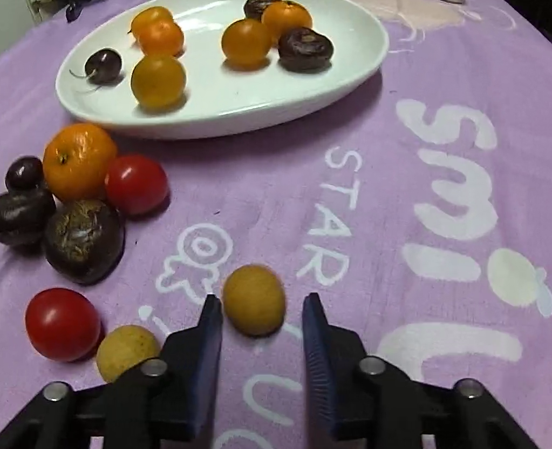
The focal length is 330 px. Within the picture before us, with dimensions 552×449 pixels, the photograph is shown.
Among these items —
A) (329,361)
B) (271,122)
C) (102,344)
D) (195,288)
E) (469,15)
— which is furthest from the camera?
(469,15)

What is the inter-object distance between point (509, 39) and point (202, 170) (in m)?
0.41

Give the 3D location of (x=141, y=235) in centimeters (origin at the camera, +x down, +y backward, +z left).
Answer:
(0.6, -15.3, 6.6)

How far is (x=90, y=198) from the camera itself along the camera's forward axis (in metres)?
0.15

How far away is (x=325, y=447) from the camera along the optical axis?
9.8cm

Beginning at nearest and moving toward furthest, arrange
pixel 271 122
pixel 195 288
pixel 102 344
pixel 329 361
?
pixel 329 361 → pixel 102 344 → pixel 195 288 → pixel 271 122

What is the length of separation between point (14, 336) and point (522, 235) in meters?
0.27

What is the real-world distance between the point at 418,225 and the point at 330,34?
0.631 ft

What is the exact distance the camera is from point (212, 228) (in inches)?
6.10

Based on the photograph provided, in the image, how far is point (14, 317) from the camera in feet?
0.41

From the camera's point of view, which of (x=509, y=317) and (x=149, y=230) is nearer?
(x=509, y=317)

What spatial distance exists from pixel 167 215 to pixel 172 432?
0.11 metres

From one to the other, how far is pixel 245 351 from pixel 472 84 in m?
0.26

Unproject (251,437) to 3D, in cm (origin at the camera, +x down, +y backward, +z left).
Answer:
(7.6, -10.1, 0.8)

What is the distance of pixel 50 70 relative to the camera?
0.27 meters

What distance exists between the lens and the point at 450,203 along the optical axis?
6.20 inches

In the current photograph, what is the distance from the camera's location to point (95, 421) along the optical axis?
0.200 ft

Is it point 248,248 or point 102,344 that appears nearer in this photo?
point 102,344

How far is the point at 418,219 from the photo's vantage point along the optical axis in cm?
15.3

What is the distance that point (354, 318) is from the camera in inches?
5.01

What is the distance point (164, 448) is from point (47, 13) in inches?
67.17

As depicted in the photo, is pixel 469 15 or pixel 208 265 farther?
pixel 469 15

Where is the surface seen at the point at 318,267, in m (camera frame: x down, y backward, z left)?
(0.018, -0.141, -0.018)
